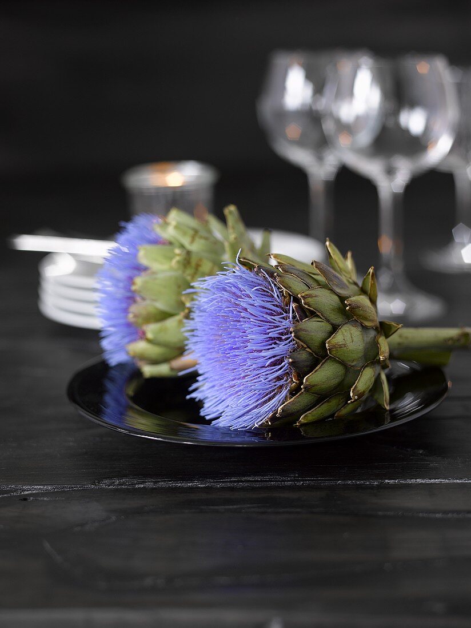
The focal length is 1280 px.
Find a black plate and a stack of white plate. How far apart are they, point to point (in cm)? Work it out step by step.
Black plate: at (187, 422), depth ≈ 81.6 cm
Stack of white plate: at (81, 278), depth ≈ 104.5 cm
Difference in the image plane ≈ 13.6 cm
Depth difference = 104.5 - 81.6 = 22.9 cm
Total distance = sqrt(difference in the image plane^2 + depth difference^2) = sqrt(13.6^2 + 22.9^2) = 26.6 cm
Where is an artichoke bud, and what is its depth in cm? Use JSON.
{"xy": [332, 338], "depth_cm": 76.2}
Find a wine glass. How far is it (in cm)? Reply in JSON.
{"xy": [393, 149], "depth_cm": 115.9}
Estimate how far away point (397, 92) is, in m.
1.14
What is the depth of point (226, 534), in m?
0.72
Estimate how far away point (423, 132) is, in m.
1.15
